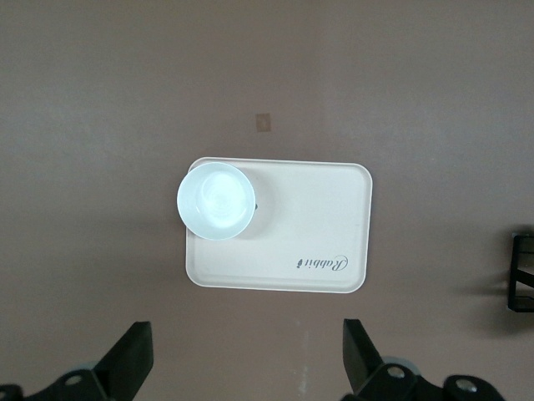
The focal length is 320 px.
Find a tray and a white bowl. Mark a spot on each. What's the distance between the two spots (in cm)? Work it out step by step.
Tray: pixel (303, 242), depth ≈ 55.1 cm
White bowl: pixel (215, 200), depth ≈ 53.1 cm
Gap across the image ≈ 16.2 cm
Depth gap = 55.1 - 53.1 = 2.0 cm
Total distance = sqrt(gap across the image^2 + depth gap^2) = sqrt(16.2^2 + 2.0^2) = 16.3 cm
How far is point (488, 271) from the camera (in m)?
0.554
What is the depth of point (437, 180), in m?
0.540
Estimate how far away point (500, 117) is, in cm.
52.8
